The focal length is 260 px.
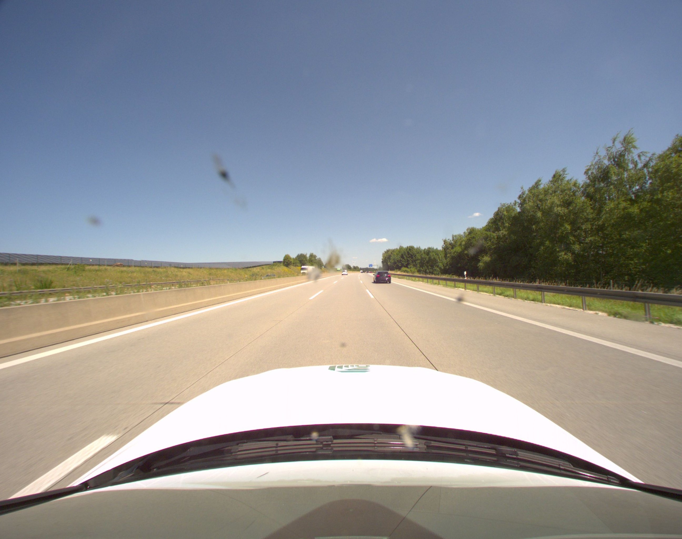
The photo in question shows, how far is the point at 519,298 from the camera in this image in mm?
13493

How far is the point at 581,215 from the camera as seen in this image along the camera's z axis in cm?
2341

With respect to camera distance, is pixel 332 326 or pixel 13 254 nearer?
pixel 332 326

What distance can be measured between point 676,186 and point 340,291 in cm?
2333

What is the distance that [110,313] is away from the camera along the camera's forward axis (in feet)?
23.1

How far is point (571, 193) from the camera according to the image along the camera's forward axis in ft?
81.0

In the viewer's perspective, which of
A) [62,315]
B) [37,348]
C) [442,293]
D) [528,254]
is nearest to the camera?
[37,348]

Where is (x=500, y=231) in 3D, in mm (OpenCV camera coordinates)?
(24364, -5713, 40301)

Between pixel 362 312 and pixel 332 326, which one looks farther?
pixel 362 312

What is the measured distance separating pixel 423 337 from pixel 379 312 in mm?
3555

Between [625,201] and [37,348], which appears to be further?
[625,201]

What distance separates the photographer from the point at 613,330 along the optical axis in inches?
239

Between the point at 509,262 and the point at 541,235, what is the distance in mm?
7305

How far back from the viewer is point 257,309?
405 inches

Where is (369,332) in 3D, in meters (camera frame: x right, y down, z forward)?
(0.57, 1.54, 6.16)

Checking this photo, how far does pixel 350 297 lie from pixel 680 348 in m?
11.2

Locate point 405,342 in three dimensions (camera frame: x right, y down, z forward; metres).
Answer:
(1.24, 1.53, 5.33)

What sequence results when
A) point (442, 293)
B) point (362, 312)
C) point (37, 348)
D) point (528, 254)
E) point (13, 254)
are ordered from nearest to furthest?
point (37, 348) → point (362, 312) → point (442, 293) → point (528, 254) → point (13, 254)

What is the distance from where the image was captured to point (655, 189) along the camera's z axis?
17348mm

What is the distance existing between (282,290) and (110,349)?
47.9ft

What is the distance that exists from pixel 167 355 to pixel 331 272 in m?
72.2

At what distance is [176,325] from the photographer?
23.8 feet

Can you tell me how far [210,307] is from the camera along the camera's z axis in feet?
36.6
